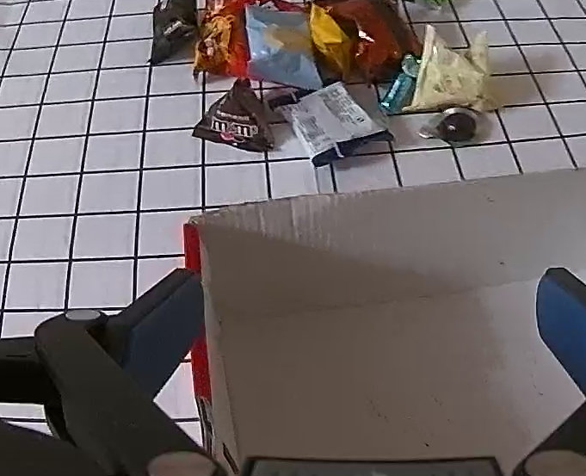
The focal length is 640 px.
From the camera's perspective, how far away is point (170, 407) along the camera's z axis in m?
0.376

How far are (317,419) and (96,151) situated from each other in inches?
10.39

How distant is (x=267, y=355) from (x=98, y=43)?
33.7 cm

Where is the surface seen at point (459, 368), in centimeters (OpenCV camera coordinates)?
(9.9, 8.2, 38.2)

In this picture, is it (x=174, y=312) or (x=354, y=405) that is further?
(x=354, y=405)

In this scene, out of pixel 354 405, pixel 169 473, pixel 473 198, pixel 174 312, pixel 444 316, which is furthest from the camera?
pixel 444 316

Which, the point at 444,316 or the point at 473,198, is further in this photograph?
the point at 444,316

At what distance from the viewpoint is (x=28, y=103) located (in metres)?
0.513

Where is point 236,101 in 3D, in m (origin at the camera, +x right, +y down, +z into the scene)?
(-0.042, -0.098, 0.463)

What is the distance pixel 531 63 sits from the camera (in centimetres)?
53.3

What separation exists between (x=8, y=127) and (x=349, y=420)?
355 mm

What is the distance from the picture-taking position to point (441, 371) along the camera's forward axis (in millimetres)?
381

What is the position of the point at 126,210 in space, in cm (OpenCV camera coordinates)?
(-12.0, -1.7, 45.5)

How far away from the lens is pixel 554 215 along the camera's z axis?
360 mm

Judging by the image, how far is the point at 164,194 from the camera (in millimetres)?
462

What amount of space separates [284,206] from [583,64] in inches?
14.43

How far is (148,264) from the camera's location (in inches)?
16.95

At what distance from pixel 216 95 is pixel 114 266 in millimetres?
170

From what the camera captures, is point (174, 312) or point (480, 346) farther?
point (480, 346)

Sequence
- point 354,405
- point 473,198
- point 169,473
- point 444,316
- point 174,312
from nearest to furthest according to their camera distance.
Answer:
point 169,473
point 174,312
point 473,198
point 354,405
point 444,316

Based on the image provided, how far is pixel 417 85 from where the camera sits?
1.591 ft

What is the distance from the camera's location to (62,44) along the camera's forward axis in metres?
0.556

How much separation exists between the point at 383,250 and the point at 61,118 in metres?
0.297
